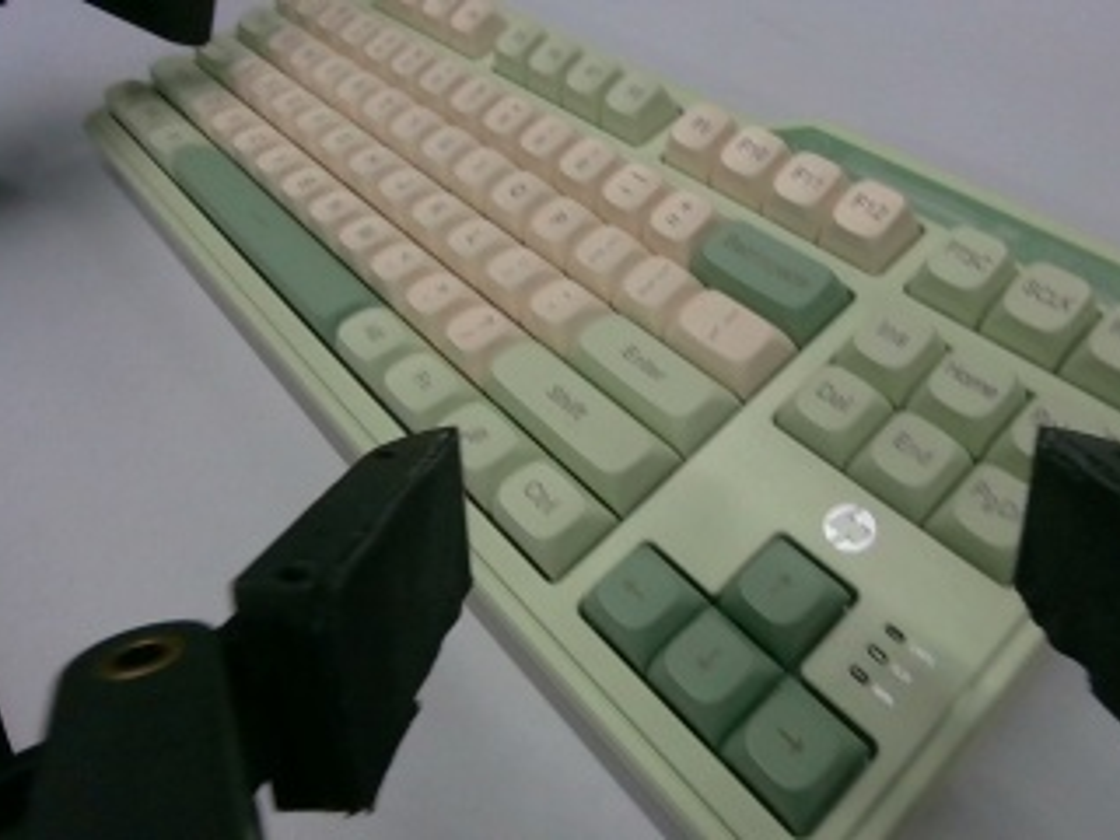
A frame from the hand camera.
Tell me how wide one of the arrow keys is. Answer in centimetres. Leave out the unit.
1.6

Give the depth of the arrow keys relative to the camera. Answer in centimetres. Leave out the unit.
13.2

